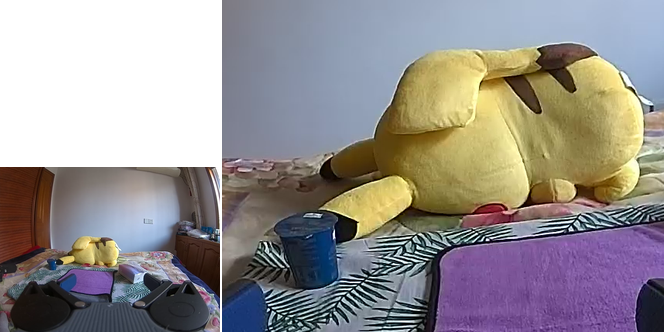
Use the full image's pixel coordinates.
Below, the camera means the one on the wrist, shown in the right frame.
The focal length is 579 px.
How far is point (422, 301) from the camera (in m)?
0.547
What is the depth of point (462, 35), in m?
1.784
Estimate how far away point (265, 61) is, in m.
1.813
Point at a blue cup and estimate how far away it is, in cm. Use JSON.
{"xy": [308, 250], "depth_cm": 57.4}
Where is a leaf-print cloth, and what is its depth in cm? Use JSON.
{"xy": [356, 311], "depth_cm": 53.8}
